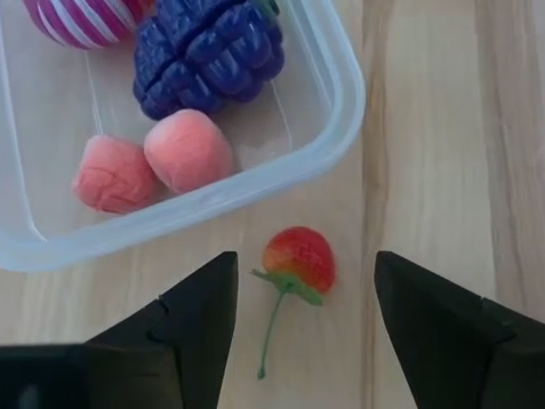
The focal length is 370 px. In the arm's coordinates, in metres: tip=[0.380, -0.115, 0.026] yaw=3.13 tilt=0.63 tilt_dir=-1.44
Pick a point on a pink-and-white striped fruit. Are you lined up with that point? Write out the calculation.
Pink-and-white striped fruit: pixel (83, 22)
Where the gripper would land if lowered straight down: (310, 275)
Gap right in the image ≈ -0.086 m
Gap up in the image ≈ 0.098 m
Image right, in the arm's axes = (cos(yaw), sin(yaw)) = (cos(3.13), sin(3.13)) = (-1.000, 0.012)
Image up, in the arm's axes = (-sin(yaw), cos(yaw)) = (-0.012, -1.000)
Move = gap right × image right + gap up × image up = -0.086 × (-1.000, 0.012) + 0.098 × (-0.012, -1.000) = (0.085, -0.099) m
New position = tip + move = (0.380, -0.115) + (0.085, -0.099) = (0.465, -0.214) m
Length of the move = √(0.085² + (-0.099)²) = 0.130 m
Lined up (within 0.02 m)? 0.130 ≥ 0.02, so no
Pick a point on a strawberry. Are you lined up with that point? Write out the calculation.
Strawberry: pixel (297, 253)
Where the gripper would land if lowered straight down: (310, 275)
Gap right in the image ≈ -0.004 m
Gap up in the image ≈ 0.007 m
Image right, in the arm's axes = (cos(yaw), sin(yaw)) = (cos(3.13), sin(3.13)) = (-1.000, 0.012)
Image up, in the arm's axes = (-sin(yaw), cos(yaw)) = (-0.012, -1.000)
Move = gap right × image right + gap up × image up = -0.004 × (-1.000, 0.012) + 0.007 × (-0.012, -1.000) = (0.004, -0.007) m
New position = tip + move = (0.380, -0.115) + (0.004, -0.007) = (0.384, -0.122) m
Length of the move = √(0.004² + (-0.007)²) = 0.008 m
Lined up (within 0.02 m)? 0.008 < 0.02, so yes
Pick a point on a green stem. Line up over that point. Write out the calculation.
Green stem: pixel (262, 370)
Where the gripper would land if lowered straight down: (310, 275)
Gap right in the image ≈ -0.019 m
Gap up in the image ≈ -0.032 m
Image right, in the arm's axes = (cos(yaw), sin(yaw)) = (cos(3.13), sin(3.13)) = (-1.000, 0.012)
Image up, in the arm's axes = (-sin(yaw), cos(yaw)) = (-0.012, -1.000)
Move = gap right × image right + gap up × image up = -0.019 × (-1.000, 0.012) + (-0.032) × (-0.012, -1.000) = (0.019, 0.032) m
New position = tip + move = (0.380, -0.115) + (0.019, 0.032) = (0.399, -0.083) m
Length of the move = √(0.019² + 0.032²) = 0.037 m
Lined up before moving (within 0.02 m)? 0.037 ≥ 0.02, so no
